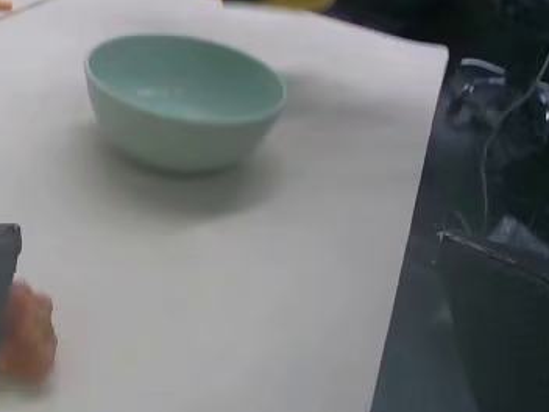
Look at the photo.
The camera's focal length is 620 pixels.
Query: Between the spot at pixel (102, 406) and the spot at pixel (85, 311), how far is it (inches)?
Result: That's roughly 2 in.
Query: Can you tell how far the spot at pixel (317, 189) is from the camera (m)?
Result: Close to 0.41 m.
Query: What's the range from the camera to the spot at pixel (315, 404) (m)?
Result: Around 0.27 m.
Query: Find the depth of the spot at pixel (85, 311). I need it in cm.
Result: 28 cm from the camera.
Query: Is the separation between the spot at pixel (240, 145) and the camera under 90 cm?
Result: yes
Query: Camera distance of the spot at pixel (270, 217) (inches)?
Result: It's about 15 in away.
